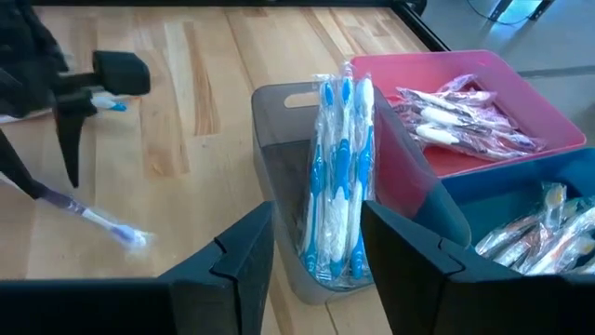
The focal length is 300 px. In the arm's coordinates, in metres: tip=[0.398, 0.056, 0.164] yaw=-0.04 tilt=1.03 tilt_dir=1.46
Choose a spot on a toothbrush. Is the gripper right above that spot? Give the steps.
Toothbrush: pixel (339, 203)
Spot straight below the gripper: (284, 319)
Error right in the picture ≈ 0.039 m
Error up in the picture ≈ 0.079 m
Picture right, in the arm's axes = (cos(yaw), sin(yaw)) = (cos(-0.04), sin(-0.04)) = (0.999, -0.040)
Picture up, in the arm's axes = (-sin(yaw), cos(yaw)) = (0.040, 0.999)
Move = error right × picture right + error up × picture up = 0.039 × (0.999, -0.040) + 0.079 × (0.040, 0.999) = (0.042, 0.077) m
Target = tip + move = (0.398, 0.056) + (0.042, 0.077) = (0.440, 0.133) m
Distance to move = √(0.042² + 0.077²) = 0.088 m
Lined up (within 0.02 m)? 0.088 ≥ 0.02, so no
